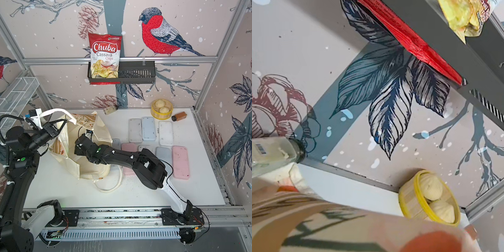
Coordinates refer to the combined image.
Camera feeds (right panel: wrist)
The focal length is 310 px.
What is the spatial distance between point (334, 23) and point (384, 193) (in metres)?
0.381

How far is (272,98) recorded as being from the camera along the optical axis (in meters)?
0.601

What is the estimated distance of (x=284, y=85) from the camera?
1.942 ft

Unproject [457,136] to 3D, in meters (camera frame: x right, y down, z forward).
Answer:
(0.204, 0.024, 0.786)

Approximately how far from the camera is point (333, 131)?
0.679m

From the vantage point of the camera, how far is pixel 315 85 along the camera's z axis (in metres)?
0.603

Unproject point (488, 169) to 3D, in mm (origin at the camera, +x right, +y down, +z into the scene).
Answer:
(343, 128, 921)

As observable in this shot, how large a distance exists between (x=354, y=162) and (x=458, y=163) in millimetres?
298

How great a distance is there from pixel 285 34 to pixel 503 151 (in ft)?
2.085

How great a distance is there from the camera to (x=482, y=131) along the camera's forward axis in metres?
0.796

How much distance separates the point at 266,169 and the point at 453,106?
0.391m

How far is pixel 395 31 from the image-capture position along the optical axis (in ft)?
1.218

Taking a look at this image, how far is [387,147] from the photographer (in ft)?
2.454

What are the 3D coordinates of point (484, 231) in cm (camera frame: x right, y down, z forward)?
(35.9, 34.0, 98.9)

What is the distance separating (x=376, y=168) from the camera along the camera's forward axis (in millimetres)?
784

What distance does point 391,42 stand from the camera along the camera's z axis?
577mm
